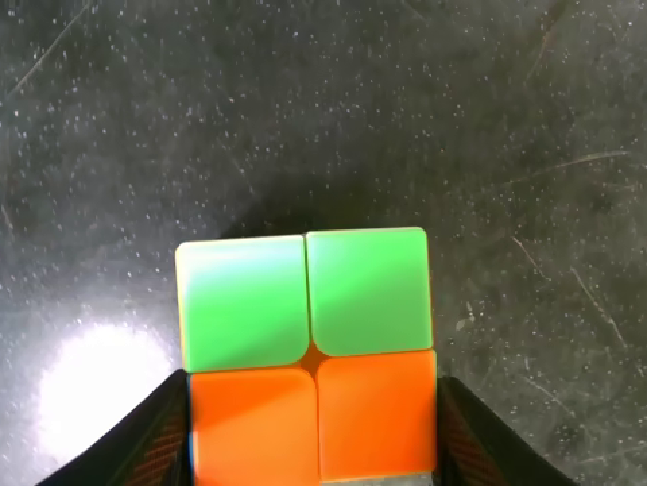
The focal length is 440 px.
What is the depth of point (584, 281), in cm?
14.8
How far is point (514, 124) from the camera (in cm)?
14.7
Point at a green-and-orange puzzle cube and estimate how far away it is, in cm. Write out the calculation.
Position in the image: (309, 358)
Edge pixels: (184, 367), (431, 350)
Size in the image = sqrt((431 - 184)**2 + (367 - 350)**2) = 248 px
True size ~ 4.9 cm
Distance = focal length * true size / size in the image = 440 * 4.9 / 248 = 8.7 cm
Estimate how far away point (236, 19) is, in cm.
13.8
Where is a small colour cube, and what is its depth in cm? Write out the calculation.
Position in the image: (368, 274)
Edge pixels: (366, 229), (372, 353)
Size in the image = sqrt((372 - 366)**2 + (353 - 229)**2) = 124 px
True size ~ 2.5 cm
Distance = focal length * true size / size in the image = 440 * 2.5 / 124 = 8.9 cm
